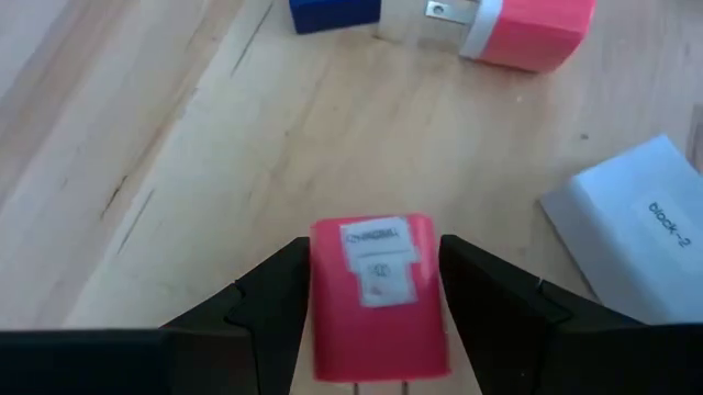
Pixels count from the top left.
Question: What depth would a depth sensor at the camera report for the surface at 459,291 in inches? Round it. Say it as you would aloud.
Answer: Four inches.

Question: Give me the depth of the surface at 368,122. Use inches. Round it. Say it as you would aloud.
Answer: Five inches.

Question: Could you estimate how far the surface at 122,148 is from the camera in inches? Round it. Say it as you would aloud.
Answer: Five inches.

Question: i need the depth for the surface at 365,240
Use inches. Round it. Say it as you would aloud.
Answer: Four inches.

